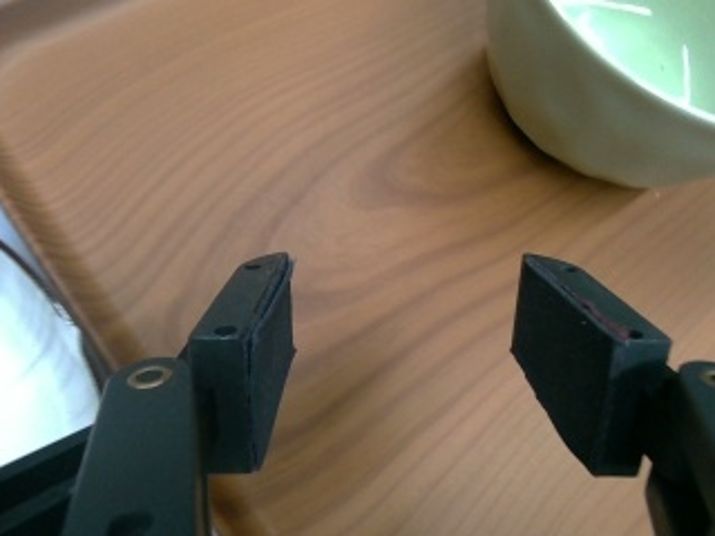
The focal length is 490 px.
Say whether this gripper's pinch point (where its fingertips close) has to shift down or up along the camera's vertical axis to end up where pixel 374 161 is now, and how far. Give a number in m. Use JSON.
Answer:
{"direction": "up", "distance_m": 0.045}

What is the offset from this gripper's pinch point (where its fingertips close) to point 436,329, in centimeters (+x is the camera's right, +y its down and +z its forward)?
(1.6, 1.2, 4.1)

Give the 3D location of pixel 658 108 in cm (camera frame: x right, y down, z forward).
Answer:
(7.2, -3.8, 11.6)

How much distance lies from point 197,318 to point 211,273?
0.047 feet

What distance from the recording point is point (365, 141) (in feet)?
0.562

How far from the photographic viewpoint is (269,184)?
0.161 m

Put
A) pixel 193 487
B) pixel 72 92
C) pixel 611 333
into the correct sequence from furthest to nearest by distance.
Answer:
pixel 72 92, pixel 611 333, pixel 193 487

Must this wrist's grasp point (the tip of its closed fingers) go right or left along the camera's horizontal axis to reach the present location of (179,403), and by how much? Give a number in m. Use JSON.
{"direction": "left", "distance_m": 0.033}

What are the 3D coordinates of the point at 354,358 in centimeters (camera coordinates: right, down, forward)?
(-0.1, 2.7, 14.8)

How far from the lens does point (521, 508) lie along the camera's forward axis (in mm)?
141

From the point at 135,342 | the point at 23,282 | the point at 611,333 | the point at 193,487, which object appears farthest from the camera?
the point at 135,342

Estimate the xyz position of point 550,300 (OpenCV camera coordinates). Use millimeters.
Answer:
(35, 6, 88)

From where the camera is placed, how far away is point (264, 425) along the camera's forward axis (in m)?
0.081

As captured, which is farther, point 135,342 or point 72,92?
point 72,92

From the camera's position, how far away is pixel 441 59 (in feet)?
0.617

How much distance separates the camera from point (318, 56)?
0.179m

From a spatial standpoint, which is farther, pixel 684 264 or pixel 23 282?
pixel 684 264

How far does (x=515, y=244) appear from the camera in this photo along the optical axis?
16.8 centimetres

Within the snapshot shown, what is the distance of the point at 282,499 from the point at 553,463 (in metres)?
0.081

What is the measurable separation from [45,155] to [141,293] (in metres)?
0.056

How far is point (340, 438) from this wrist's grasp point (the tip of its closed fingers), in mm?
51

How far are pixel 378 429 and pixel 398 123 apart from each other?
106mm

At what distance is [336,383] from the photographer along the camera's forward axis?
0.474 feet

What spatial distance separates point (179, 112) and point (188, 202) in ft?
0.110

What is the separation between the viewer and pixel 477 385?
15.1 centimetres

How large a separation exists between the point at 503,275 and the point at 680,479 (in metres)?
0.103

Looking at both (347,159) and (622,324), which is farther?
(347,159)
